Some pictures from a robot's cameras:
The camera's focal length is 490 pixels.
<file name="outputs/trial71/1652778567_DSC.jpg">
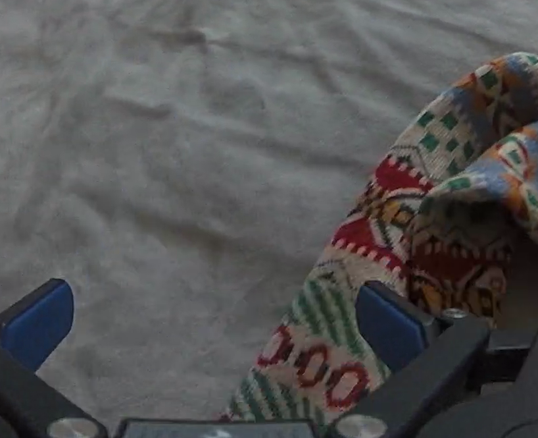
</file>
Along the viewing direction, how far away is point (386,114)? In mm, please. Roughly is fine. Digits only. 252
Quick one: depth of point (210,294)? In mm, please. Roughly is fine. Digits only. 215
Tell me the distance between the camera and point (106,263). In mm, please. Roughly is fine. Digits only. 219
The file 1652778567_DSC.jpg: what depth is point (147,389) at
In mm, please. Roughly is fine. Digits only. 196
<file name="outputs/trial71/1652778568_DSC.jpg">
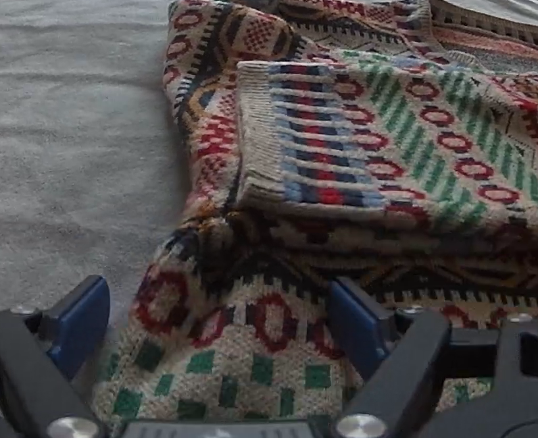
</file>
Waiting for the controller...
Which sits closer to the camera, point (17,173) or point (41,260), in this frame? point (41,260)
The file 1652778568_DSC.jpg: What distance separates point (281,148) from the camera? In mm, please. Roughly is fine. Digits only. 186
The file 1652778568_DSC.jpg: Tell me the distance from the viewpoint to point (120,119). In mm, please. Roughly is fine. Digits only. 227
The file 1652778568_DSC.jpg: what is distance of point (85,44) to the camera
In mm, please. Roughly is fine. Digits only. 273
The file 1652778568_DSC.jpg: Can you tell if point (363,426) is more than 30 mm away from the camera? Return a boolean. True
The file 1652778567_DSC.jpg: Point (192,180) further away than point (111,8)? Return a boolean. False
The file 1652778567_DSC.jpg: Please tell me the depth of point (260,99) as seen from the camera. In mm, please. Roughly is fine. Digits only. 256
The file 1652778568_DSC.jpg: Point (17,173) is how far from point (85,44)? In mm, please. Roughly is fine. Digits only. 121
